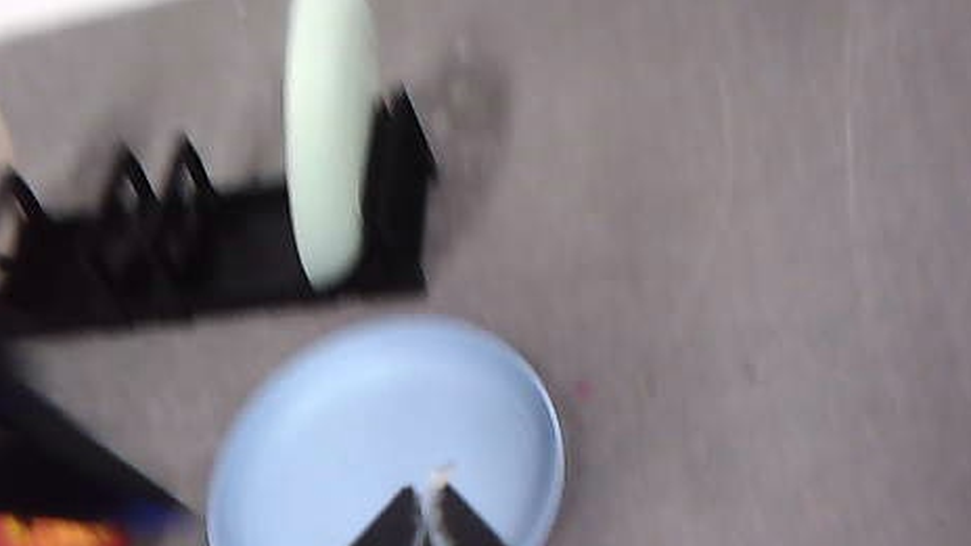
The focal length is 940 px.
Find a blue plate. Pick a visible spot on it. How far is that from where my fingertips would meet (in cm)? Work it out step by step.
Where the fingertips would meet: at (430, 509), depth ≈ 13.4 cm
Blue plate: at (398, 402), depth ≈ 55.5 cm
Ahead = object depth - fingertip depth = 55.5 - 13.4 = 42.1 cm
Right of the fingertips ≈ -1.9 cm
Down from the fingertips ≈ 1.8 cm
Distance = sqrt(ahead^2 + right^2 + down^2) = sqrt(42.1^2 + (-1.9)^2 + 1.8^2) = 42.2 cm
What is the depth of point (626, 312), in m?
0.547
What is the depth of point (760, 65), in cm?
62.4
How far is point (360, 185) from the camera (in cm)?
55.6
